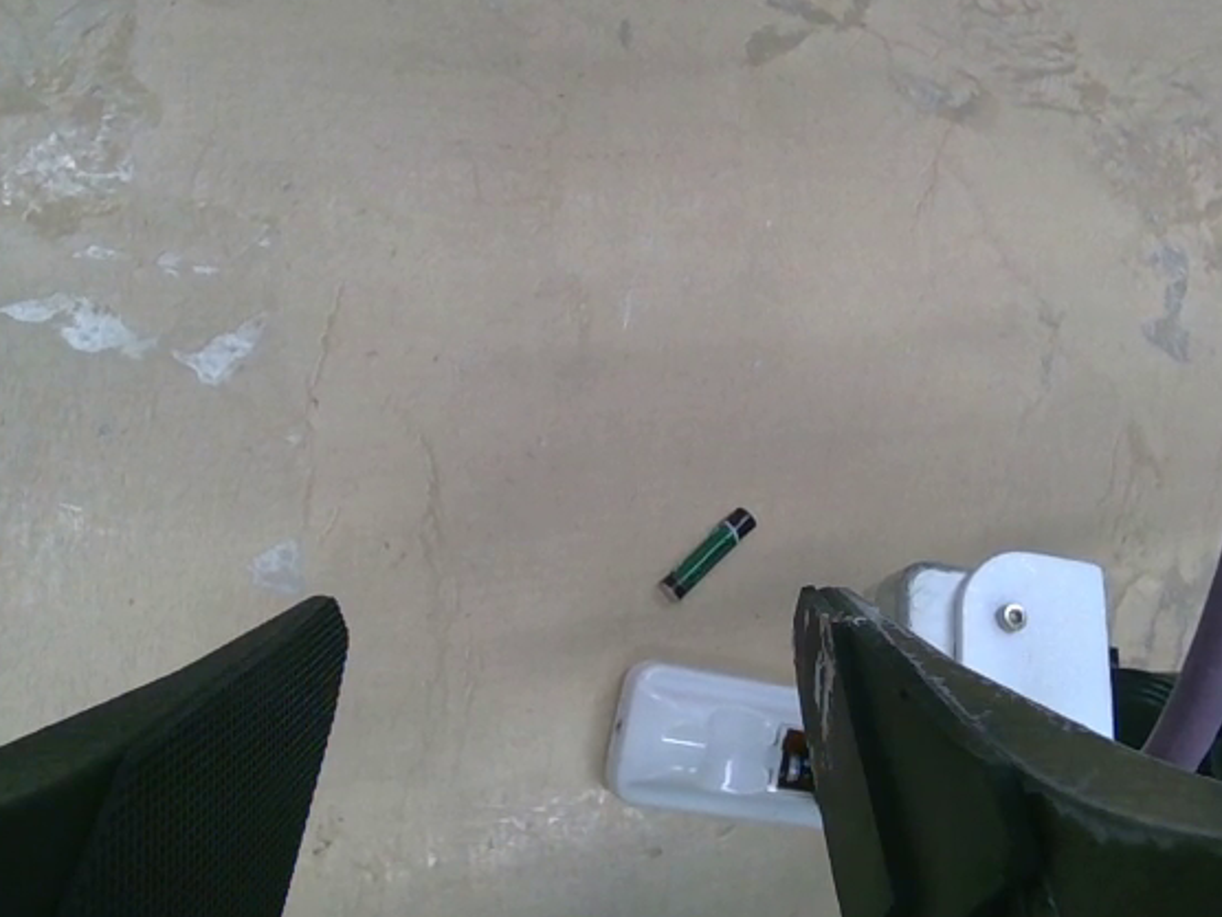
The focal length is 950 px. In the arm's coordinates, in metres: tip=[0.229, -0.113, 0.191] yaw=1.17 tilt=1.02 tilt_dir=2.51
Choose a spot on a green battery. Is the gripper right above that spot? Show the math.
Green battery: pixel (737, 526)
Going straight down, the gripper lands at: (411, 589)
Gap right in the image ~ 0.117 m
Gap up in the image ~ 0.024 m
Image right, in the arm's axes = (cos(yaw), sin(yaw)) = (cos(1.17), sin(1.17)) = (0.390, 0.921)
Image up, in the arm's axes = (-sin(yaw), cos(yaw)) = (-0.921, 0.390)
Move = gap right * image right + gap up * image up = 0.117 * (0.390, 0.921) + 0.024 * (-0.921, 0.390) = (0.024, 0.117) m
Target = tip + move = (0.229, -0.113) + (0.024, 0.117) = (0.253, 0.004) m
Distance to move = sqrt(0.024**2 + 0.117**2) = 0.119 m
Lined up (within 0.02 m)? 0.119 >= 0.02, so no
